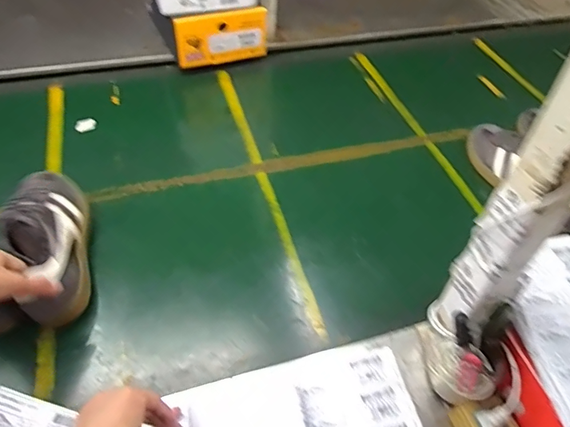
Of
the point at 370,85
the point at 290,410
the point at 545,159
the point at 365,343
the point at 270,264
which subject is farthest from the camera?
the point at 370,85

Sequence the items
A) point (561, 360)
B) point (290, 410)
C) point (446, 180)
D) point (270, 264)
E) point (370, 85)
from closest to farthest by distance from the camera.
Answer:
point (561, 360), point (290, 410), point (270, 264), point (446, 180), point (370, 85)

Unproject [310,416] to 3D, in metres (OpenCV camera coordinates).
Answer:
(0.029, 0.227, 0.510)

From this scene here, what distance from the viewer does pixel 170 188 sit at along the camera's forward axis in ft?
2.55

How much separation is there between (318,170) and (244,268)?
0.27 m

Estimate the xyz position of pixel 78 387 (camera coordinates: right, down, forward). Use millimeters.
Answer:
(-247, 208, 551)

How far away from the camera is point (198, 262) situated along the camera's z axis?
0.69 metres

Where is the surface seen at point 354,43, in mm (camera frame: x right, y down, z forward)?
(177, -437, 1167)

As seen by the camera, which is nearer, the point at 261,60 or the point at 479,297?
the point at 479,297

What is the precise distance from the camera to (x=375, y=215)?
899 mm

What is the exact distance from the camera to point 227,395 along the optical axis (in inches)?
20.89

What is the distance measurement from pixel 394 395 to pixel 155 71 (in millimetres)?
849

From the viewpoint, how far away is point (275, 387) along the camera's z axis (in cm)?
53.5

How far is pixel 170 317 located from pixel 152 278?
0.07 m

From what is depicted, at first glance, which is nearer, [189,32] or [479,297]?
[479,297]

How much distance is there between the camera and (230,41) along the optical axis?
3.322ft

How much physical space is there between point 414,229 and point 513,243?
50.1 cm

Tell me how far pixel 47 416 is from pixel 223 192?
41.6 cm

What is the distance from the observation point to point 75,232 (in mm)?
638

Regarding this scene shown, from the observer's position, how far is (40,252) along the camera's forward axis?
613 mm

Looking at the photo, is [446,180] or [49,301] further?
[446,180]

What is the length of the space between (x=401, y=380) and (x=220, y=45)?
2.582 feet

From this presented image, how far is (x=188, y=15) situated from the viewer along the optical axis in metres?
0.96
